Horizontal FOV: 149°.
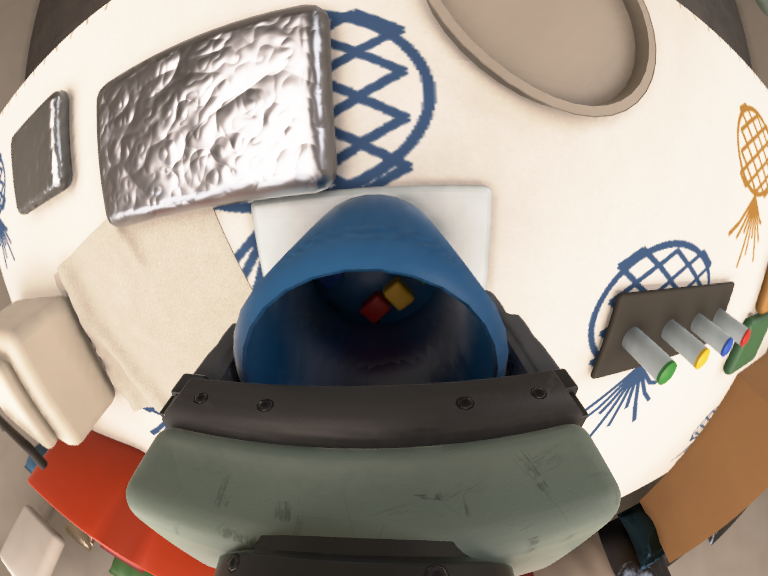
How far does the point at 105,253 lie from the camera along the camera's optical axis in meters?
0.217

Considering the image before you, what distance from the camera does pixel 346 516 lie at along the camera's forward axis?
4.1 centimetres

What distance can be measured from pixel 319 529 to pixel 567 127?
27.2 centimetres

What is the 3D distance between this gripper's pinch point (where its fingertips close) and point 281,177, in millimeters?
101

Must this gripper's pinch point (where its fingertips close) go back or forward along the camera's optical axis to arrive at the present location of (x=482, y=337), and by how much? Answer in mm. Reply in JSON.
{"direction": "back", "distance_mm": 40}

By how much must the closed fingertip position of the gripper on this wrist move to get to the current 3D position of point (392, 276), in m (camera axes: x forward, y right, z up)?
(0.055, 0.011, 0.021)

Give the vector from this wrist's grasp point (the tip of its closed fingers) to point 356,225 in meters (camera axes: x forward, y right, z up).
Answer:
(-0.061, -0.005, 0.034)

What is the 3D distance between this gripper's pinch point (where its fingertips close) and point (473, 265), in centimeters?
9.6

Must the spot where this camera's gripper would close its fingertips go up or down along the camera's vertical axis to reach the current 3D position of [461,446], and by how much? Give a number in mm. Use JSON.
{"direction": "down", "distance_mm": 21}

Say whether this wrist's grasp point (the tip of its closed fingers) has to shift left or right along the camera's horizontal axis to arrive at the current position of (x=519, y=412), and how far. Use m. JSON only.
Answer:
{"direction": "right", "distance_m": 0.038}

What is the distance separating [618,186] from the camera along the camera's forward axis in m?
0.198

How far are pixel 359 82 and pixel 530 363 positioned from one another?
0.657 feet

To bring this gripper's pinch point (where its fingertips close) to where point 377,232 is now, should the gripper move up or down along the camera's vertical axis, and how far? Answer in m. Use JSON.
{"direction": "up", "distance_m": 0.030}

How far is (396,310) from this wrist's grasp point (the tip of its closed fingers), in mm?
69

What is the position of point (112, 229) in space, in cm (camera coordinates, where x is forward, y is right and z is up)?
(20.5, -27.4, 5.9)

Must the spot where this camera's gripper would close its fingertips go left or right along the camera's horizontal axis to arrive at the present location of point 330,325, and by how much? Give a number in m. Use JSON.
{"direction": "left", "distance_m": 0.033}

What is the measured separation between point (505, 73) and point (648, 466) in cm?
93.4

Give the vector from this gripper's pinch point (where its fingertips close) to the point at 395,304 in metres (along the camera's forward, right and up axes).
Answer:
(0.048, 0.013, 0.001)

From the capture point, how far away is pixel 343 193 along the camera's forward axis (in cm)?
19.7

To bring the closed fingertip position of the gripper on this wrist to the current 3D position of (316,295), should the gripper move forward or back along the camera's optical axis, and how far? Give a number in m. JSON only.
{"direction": "forward", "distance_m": 0.055}
